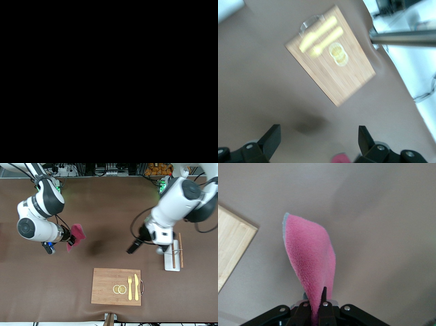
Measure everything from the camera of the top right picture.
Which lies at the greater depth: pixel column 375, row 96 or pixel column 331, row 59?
Pixel column 375, row 96
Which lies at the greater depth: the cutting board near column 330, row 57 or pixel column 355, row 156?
Pixel column 355, row 156
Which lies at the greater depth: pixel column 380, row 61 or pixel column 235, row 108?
Pixel column 380, row 61
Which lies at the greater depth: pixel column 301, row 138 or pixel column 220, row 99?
Pixel column 301, row 138
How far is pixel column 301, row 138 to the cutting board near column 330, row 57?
Roughly 38.2cm
